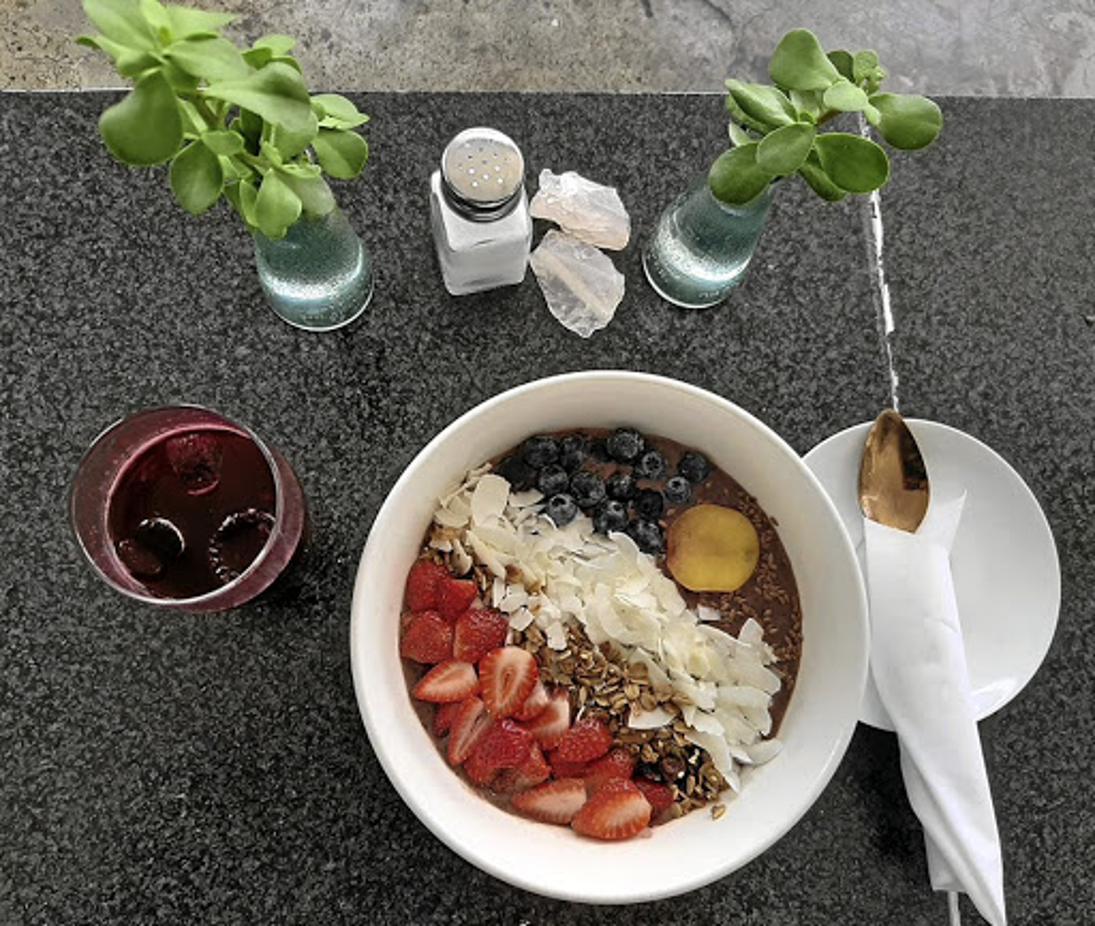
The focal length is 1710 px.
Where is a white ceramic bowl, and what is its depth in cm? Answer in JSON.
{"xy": [800, 723], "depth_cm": 60.0}
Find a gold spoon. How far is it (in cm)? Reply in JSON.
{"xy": [895, 499], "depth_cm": 62.8}
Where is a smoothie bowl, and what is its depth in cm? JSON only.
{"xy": [608, 638], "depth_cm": 60.5}
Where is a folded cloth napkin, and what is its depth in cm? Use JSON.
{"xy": [933, 704], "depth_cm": 60.6}
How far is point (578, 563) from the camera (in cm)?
60.9
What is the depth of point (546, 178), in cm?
64.3
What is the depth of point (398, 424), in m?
0.636
